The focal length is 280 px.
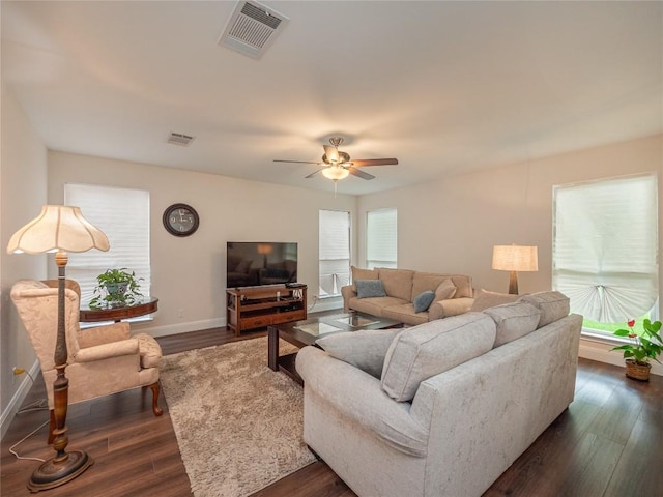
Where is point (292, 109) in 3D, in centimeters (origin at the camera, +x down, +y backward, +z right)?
(-125, -254, -35)

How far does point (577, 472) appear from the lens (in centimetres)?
173

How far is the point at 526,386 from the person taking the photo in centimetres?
172

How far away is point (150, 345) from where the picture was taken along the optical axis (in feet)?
8.27

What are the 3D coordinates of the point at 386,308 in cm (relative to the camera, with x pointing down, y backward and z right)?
(89, -425, 83)

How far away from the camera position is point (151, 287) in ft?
13.9

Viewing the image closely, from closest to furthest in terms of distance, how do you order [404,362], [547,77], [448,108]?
[404,362] < [547,77] < [448,108]

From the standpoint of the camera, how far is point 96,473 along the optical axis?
1.72 meters

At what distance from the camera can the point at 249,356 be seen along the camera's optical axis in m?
3.47

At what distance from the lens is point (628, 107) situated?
2.50 meters

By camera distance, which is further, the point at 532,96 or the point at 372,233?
the point at 372,233

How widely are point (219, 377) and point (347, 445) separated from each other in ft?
6.17

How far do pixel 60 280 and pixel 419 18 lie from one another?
2644 mm

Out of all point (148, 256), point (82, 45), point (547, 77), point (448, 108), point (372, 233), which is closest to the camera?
point (82, 45)

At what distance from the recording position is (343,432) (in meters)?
1.56

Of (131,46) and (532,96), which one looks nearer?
(131,46)

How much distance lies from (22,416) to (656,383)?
5756 mm

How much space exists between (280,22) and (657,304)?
454 centimetres

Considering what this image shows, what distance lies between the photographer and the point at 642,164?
10.4ft

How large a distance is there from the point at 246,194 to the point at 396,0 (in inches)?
162

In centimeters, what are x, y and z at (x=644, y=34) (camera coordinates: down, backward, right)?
(-127, -168, 186)

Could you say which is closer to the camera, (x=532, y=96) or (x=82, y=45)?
(x=82, y=45)

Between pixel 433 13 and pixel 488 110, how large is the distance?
4.41 ft
